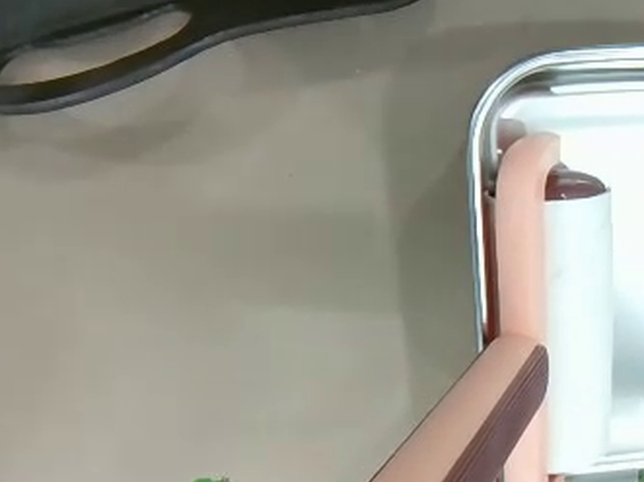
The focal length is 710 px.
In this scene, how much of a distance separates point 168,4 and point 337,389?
0.167 meters

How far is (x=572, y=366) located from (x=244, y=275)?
0.132m

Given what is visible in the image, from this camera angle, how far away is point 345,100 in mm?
259

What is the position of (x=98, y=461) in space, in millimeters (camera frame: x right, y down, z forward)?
(-108, 102, 313)

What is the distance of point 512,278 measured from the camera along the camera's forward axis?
208 millimetres

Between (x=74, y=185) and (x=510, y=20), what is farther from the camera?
(x=74, y=185)

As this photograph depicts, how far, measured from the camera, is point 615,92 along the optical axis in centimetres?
23.9

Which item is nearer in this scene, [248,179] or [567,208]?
[567,208]

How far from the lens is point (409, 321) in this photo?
27.6 cm

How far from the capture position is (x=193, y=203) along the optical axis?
27.7 cm

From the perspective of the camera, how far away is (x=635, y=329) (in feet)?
0.863

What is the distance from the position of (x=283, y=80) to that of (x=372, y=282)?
0.279 feet

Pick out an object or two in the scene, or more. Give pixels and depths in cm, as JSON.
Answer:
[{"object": "white roller", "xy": [582, 335], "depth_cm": 22.0}]

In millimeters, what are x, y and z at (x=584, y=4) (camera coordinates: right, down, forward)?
(94, -89, 238)

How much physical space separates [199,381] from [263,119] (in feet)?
0.372

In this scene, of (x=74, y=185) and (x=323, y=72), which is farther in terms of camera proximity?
(x=74, y=185)

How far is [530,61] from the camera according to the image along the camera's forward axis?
0.193 metres

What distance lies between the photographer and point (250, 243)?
0.278m
